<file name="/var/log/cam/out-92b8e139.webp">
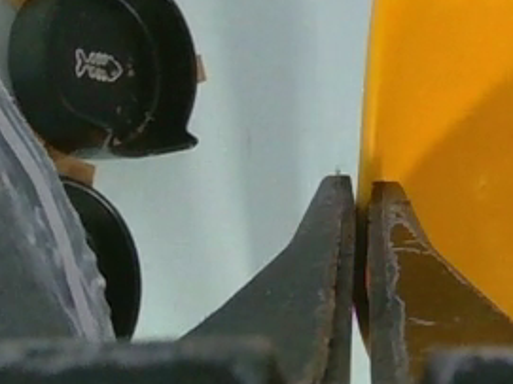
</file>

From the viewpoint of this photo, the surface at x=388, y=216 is 12.1cm away.
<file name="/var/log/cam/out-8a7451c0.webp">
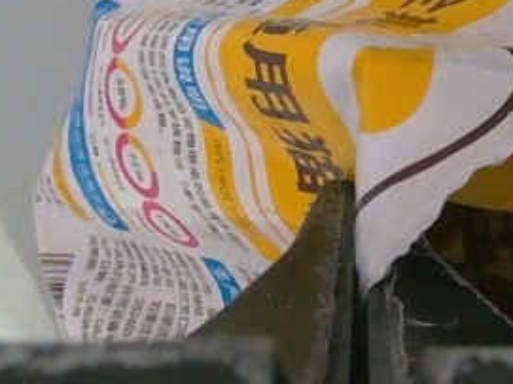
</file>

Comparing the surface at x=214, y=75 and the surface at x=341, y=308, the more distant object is the surface at x=214, y=75.
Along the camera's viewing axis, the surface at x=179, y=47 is 18.6cm out.
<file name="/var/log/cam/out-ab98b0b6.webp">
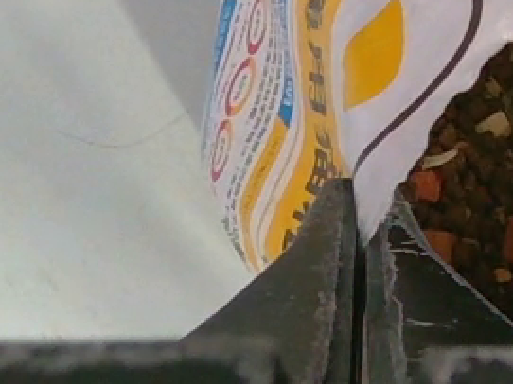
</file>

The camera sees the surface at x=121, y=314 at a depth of 44.3cm.
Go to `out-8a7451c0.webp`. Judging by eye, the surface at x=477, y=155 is 11.0cm from the camera.
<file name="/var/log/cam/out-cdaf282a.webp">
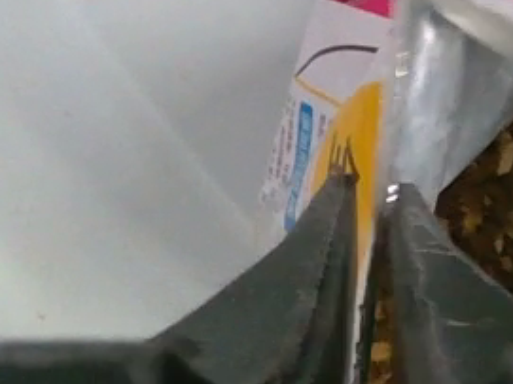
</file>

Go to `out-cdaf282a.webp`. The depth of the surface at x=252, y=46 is 41.6cm.
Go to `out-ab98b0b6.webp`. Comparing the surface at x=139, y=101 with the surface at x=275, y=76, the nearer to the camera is the surface at x=275, y=76.
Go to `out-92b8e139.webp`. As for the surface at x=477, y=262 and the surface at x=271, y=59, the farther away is the surface at x=271, y=59.
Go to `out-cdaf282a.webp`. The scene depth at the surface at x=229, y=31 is 41.7cm.
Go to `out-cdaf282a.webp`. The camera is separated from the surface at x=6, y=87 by 46.1cm.
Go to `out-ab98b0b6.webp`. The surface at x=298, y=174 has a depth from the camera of 16.2cm.
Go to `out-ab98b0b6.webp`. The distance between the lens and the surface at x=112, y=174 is 43.2cm.
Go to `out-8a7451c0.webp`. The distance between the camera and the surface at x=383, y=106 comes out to 12.1cm.
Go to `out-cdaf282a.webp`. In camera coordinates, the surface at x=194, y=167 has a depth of 43.9cm.
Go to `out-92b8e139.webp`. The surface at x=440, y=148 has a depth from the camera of 14.0cm.
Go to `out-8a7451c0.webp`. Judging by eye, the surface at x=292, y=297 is 9.3cm from the camera.
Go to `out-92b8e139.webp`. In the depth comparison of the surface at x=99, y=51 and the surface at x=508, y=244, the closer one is the surface at x=508, y=244.
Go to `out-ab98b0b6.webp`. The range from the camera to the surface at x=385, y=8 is 13.2cm.
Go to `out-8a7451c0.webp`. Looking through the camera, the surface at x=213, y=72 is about 17.6cm away.
